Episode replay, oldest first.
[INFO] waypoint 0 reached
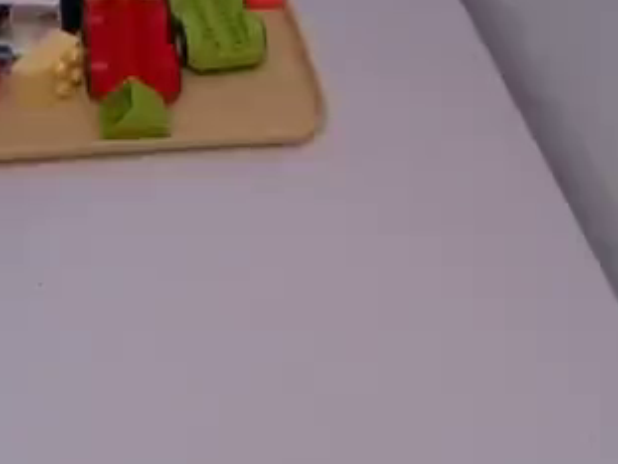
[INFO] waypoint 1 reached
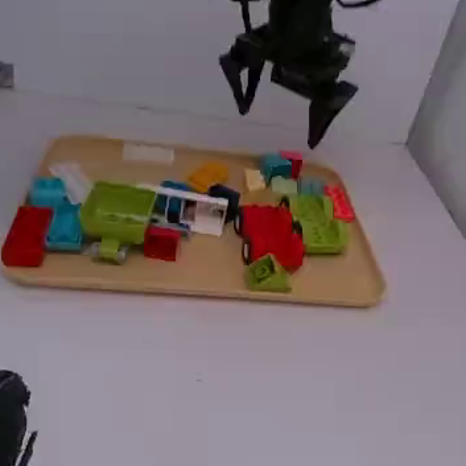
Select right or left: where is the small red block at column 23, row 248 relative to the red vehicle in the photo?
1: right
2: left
2
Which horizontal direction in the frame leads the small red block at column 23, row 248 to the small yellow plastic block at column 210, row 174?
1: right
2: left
1
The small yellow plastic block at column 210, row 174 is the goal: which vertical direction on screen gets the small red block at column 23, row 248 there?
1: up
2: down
1
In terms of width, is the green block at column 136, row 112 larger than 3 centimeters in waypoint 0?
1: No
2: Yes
2
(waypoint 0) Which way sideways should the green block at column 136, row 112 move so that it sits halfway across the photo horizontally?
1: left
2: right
2
